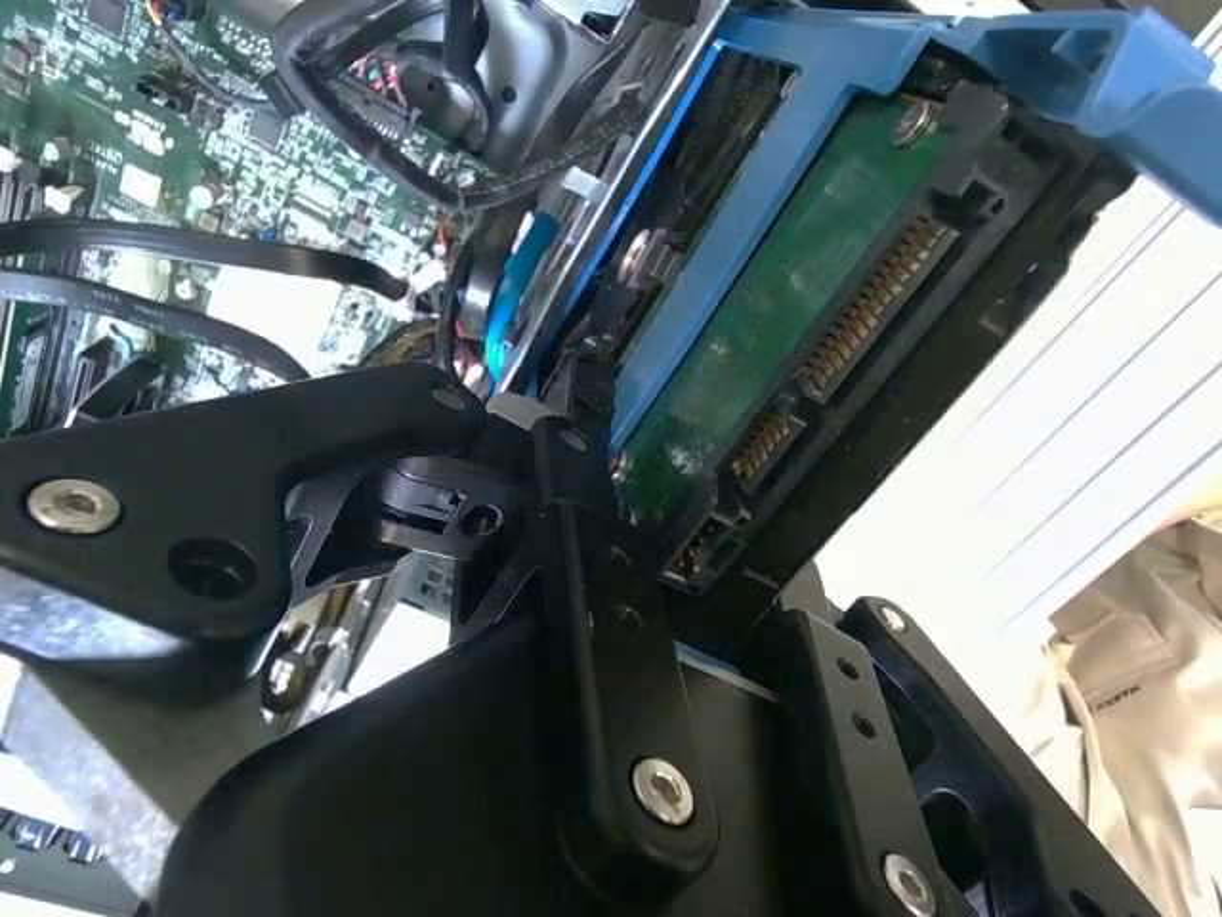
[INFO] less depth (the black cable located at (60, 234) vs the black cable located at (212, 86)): the black cable located at (60, 234)
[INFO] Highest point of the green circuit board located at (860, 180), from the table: 22.2cm
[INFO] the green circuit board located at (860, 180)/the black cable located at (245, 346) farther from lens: the black cable
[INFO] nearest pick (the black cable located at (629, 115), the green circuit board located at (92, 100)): the black cable
